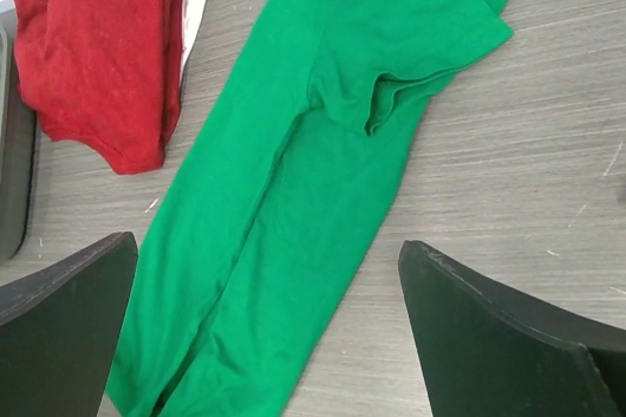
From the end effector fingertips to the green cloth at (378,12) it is 35.3 centimetres.
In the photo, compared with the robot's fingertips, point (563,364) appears lower.
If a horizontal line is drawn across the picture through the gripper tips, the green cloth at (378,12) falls above it.
